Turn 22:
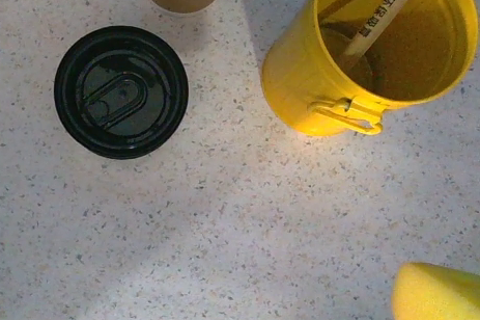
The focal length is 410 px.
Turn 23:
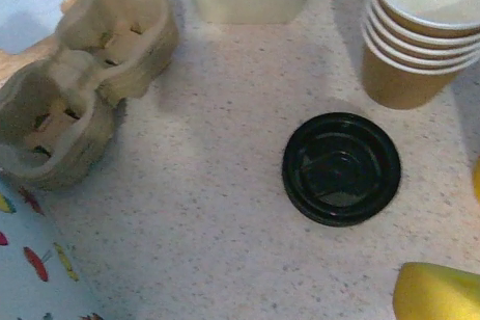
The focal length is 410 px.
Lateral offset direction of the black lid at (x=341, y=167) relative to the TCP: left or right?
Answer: For the black lid at (x=341, y=167), it's right.
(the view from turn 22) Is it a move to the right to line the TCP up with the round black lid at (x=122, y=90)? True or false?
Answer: False.
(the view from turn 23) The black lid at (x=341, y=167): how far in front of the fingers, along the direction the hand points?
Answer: Looks like 21.9 cm.
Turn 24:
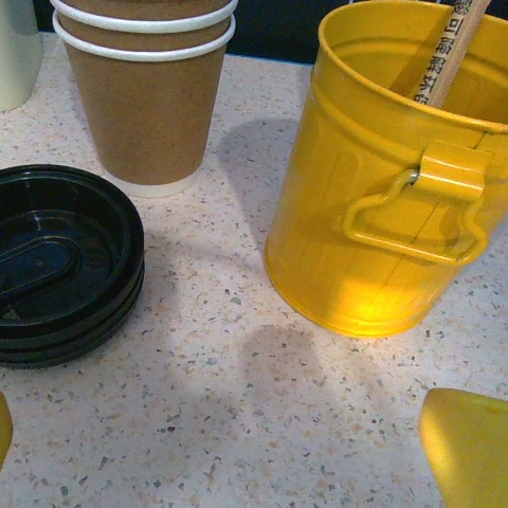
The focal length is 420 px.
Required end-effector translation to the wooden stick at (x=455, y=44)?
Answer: To get to the wooden stick at (x=455, y=44): 9.6 cm to the right, 7.7 cm up and 11.6 cm forward.
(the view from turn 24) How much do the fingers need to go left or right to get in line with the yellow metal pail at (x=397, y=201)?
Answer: About 5.9 cm to the right.
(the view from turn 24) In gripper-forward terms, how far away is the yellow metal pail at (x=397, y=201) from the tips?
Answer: Around 5.9 cm to go.
